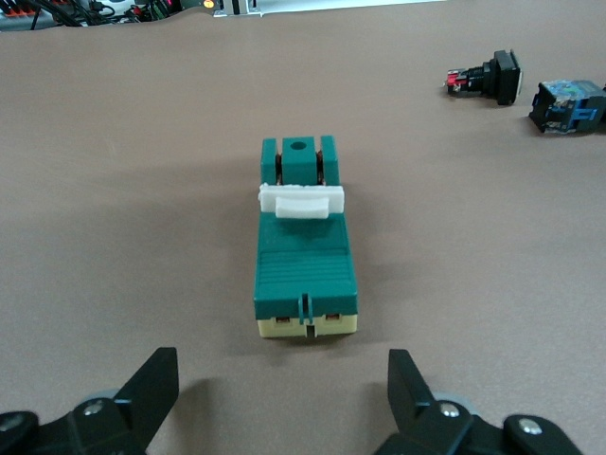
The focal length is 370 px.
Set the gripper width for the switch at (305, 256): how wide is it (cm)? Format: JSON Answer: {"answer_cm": 4.2}
